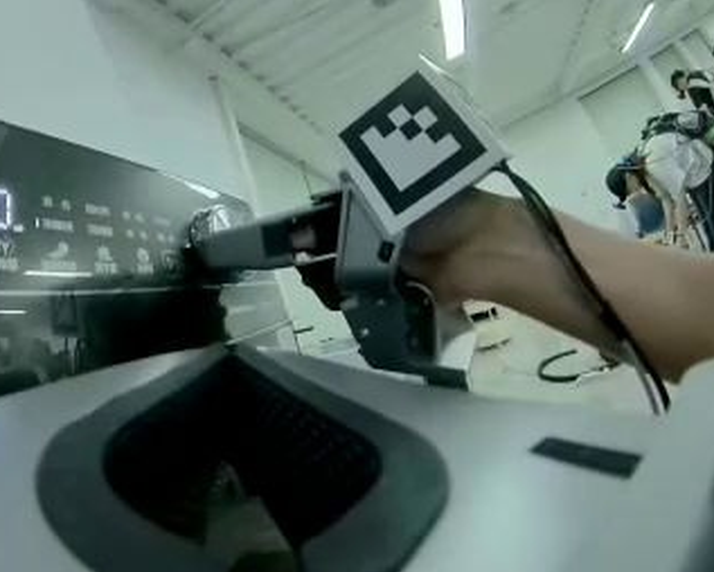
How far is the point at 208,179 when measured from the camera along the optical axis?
5.361 feet

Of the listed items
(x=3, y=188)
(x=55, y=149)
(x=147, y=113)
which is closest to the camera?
(x=3, y=188)

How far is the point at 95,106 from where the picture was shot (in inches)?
36.67

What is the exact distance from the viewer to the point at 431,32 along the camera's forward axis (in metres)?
2.83

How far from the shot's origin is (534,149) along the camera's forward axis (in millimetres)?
5866

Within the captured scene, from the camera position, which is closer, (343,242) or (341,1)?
(343,242)

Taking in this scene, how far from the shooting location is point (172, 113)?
1.44 meters

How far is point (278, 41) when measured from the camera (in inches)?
85.42

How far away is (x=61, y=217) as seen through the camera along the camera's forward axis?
119 mm

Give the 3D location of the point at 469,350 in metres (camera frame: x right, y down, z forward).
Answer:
(0.067, 0.039, 0.221)

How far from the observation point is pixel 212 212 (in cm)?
24.5

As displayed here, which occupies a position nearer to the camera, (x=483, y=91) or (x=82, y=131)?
(x=82, y=131)

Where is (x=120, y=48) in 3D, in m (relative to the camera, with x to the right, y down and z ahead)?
(-1.110, -1.148, 1.105)

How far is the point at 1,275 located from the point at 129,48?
1.89 m

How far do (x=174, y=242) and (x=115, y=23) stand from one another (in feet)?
6.26

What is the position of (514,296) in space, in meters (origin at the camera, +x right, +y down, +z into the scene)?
(0.083, 0.008, 0.191)

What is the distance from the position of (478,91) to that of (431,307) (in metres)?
5.34

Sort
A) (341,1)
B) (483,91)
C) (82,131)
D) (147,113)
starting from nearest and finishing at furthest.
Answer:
(82,131), (147,113), (341,1), (483,91)

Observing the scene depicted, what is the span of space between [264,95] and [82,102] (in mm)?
2062

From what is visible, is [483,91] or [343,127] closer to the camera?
[343,127]

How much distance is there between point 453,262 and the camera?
0.19m

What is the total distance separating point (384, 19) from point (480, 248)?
122.00 inches

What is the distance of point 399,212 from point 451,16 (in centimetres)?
289.7
